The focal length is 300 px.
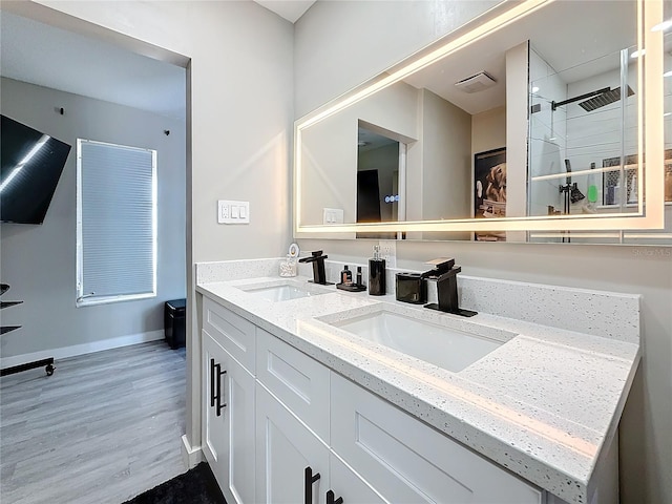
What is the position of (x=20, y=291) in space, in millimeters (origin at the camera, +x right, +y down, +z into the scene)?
(-2780, 347, 2635)

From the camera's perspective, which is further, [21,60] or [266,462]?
[21,60]

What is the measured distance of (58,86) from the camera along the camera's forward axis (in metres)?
2.69

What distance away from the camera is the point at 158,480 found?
1432mm

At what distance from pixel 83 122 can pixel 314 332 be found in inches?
138

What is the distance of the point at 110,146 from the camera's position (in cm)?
306

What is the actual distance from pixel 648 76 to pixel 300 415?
1142 mm

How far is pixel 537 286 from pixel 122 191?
146 inches

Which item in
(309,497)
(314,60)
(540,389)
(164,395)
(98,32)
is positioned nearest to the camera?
(540,389)

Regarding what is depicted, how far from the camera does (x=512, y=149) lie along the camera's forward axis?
92 centimetres

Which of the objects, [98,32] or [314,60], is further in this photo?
[314,60]

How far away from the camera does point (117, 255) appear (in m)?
3.12

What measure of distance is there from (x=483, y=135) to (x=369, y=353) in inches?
31.9

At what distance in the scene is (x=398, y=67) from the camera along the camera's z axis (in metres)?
1.23

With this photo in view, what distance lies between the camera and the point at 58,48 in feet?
7.07

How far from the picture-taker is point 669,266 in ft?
2.17

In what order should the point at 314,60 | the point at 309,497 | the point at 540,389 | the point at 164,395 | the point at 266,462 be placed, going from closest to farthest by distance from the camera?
1. the point at 540,389
2. the point at 309,497
3. the point at 266,462
4. the point at 314,60
5. the point at 164,395

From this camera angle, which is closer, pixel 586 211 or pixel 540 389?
pixel 540 389

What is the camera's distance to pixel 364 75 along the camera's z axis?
141cm

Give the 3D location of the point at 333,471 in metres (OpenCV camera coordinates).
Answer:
(-0.01, 0.46, 0.62)

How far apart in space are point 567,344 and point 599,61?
72 centimetres

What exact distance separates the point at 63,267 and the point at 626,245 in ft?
12.8

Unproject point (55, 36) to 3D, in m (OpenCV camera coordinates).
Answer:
(-1.88, -1.45, 2.01)
